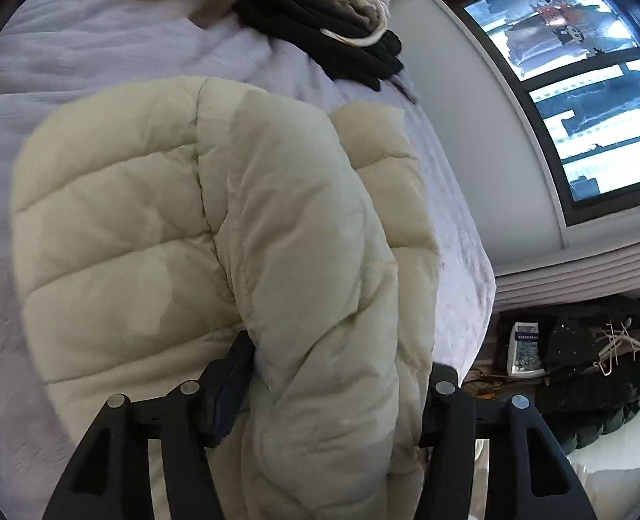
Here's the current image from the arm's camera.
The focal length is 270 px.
- the spot at <523, 320> distance from viewpoint (cm): 93
- direct distance the spot at <178, 270>–the spot at <499, 270> (cm): 131
- the spot at <538, 317> distance from viewpoint (cm): 88
- the spot at <465, 346> distance from lens (cm): 48
- the spot at <418, 72> distance from lens (cm): 101
